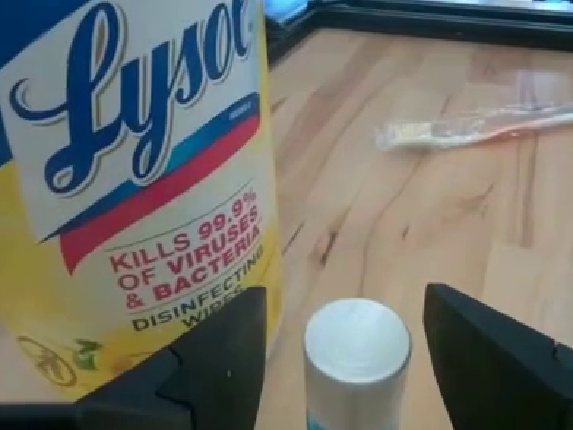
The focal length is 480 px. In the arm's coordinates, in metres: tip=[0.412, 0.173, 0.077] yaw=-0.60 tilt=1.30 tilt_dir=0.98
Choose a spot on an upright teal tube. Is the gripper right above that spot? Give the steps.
Upright teal tube: pixel (353, 388)
Spot straight below the gripper: (352, 297)
Offset right in the image ≈ -0.002 m
Offset up in the image ≈ -0.023 m
Image right, in the arm's axes = (cos(yaw), sin(yaw)) = (cos(-0.60), sin(-0.60)) = (0.825, -0.565)
Image up, in the arm's axes = (-sin(yaw), cos(yaw)) = (0.565, 0.825)
Move = offset right * image right + offset up * image up = -0.002 * (0.825, -0.565) + (-0.023) * (0.565, 0.825) = (-0.015, -0.018) m
Target = tip + move = (0.412, 0.173) + (-0.015, -0.018) = (0.397, 0.155) m
Distance to move = sqrt((-0.015)^2 + (-0.018)^2) = 0.023 m
Lined up (within 0.02 m)? 0.023 >= 0.02, so no
